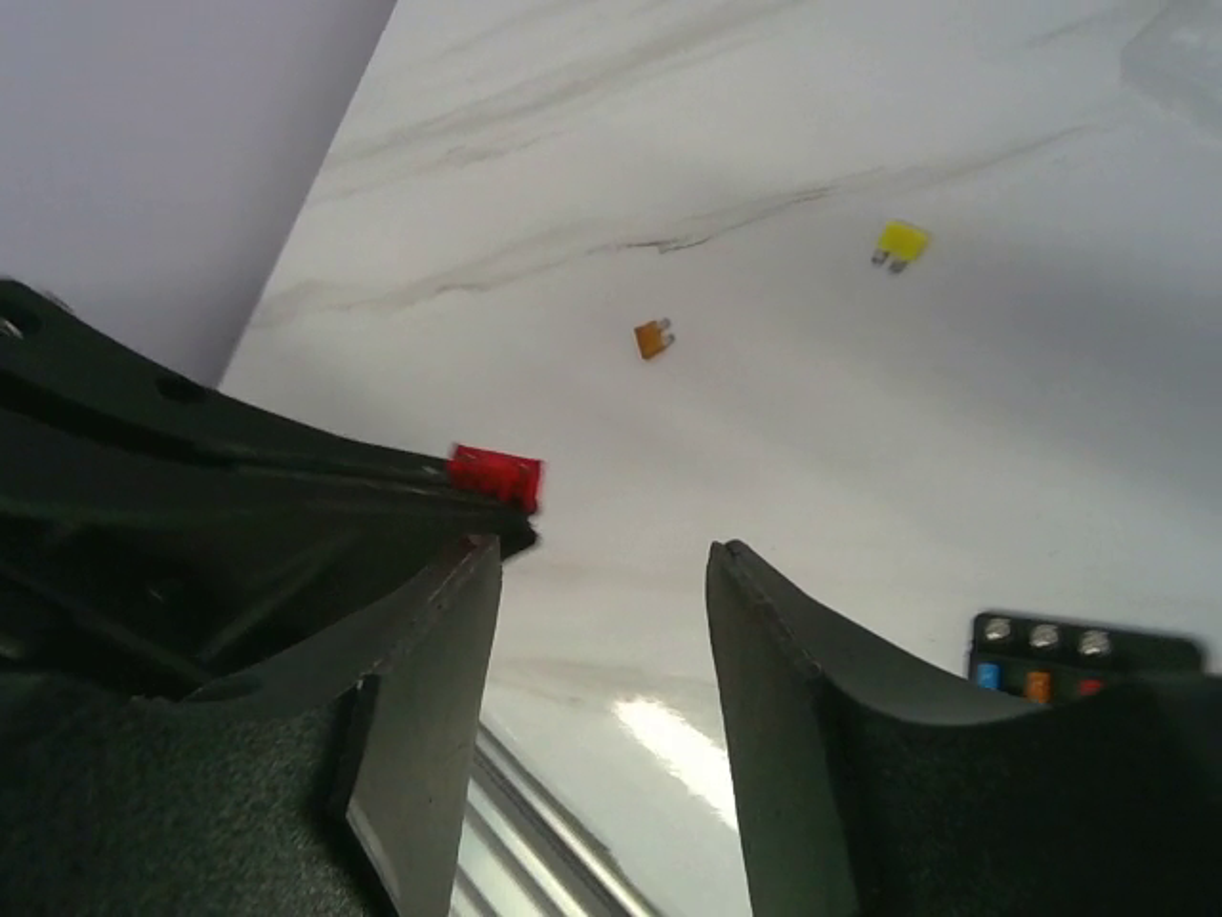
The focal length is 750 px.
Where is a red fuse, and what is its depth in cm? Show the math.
Pixel: (510, 478)
Endpoints: (448, 470), (540, 487)
Apparent size = √((540 − 448)² + (487 − 470)²) = 94 px
True size ≈ 2.0 cm
Distance = focal length × true size ÷ apparent size = 750 × 2.0 ÷ 94 = 16.0 cm
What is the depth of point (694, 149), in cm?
40.7
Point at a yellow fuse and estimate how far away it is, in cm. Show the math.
Pixel: (902, 243)
Endpoints: (891, 269), (910, 225)
Apparent size = √((910 − 891)² + (269 − 225)²) = 48 px
True size ≈ 2.1 cm
Distance = focal length × true size ÷ apparent size = 750 × 2.1 ÷ 48 = 32.8 cm
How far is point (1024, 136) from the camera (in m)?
0.308
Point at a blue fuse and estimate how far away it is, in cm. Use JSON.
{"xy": [986, 667], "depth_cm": 25.7}
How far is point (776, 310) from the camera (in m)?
0.359
